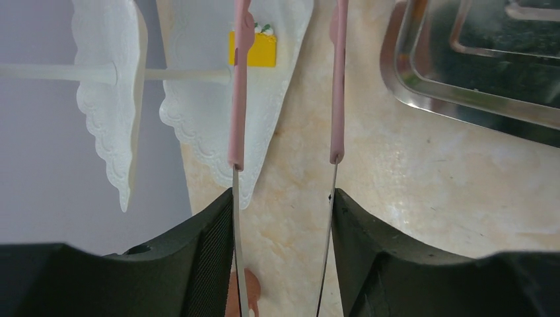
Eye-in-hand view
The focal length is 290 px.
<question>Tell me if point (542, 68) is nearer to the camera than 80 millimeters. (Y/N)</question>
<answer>N</answer>
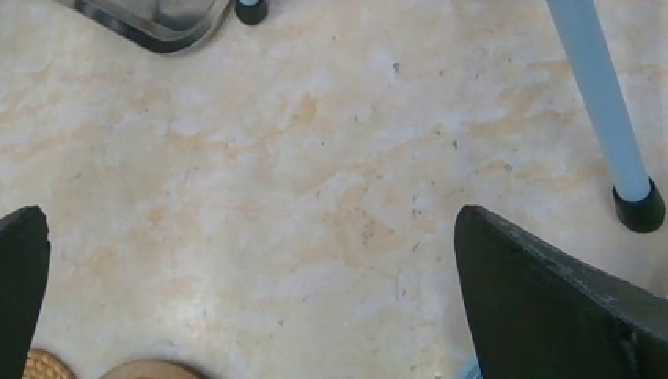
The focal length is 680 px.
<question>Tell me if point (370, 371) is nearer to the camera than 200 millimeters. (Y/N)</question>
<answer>N</answer>
